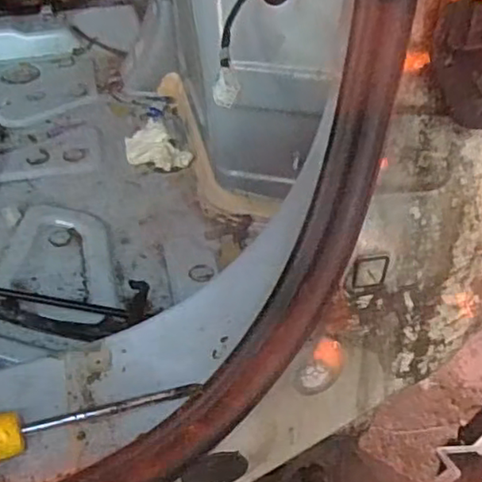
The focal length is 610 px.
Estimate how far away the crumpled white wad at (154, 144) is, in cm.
83.6
